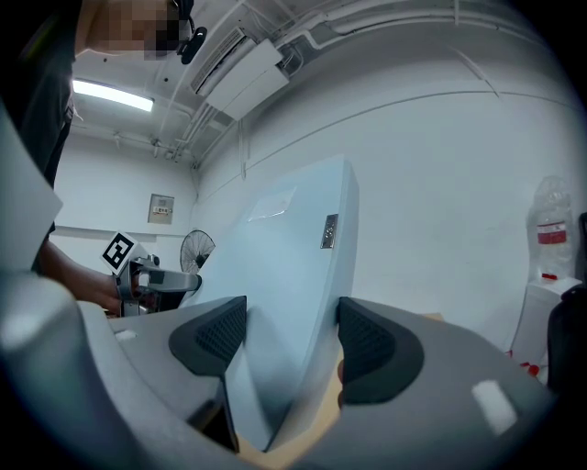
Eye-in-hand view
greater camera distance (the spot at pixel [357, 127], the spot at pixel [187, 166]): spot at pixel [187, 166]
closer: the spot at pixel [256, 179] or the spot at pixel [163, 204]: spot at pixel [256, 179]
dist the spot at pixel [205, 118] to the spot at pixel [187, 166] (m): 1.57
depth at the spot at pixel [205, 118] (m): 1.76
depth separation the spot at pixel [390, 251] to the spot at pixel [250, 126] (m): 1.13
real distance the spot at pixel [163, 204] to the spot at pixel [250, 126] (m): 2.49
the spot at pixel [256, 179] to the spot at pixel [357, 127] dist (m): 1.19
